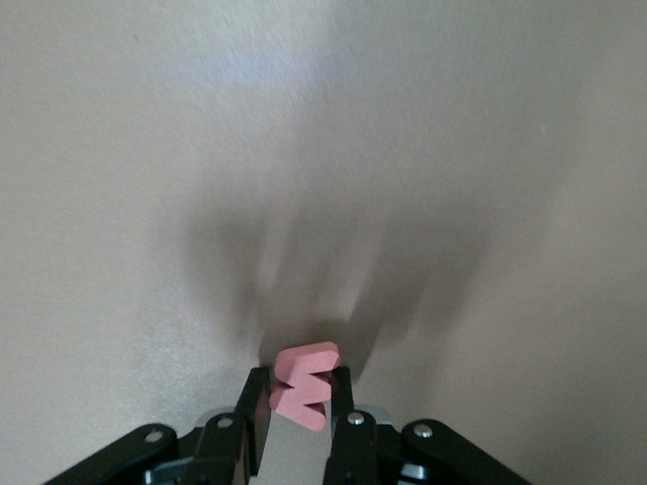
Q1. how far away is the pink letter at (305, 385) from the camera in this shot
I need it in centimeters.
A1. 14.8 centimeters.

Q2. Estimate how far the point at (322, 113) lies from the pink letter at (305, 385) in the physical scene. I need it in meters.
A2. 0.101 meters.

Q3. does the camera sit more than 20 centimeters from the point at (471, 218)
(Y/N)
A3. N.

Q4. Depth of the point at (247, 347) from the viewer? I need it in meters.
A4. 0.160 meters.

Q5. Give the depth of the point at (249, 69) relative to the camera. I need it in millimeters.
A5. 136 millimeters.

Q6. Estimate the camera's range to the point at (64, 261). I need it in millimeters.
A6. 146 millimeters.

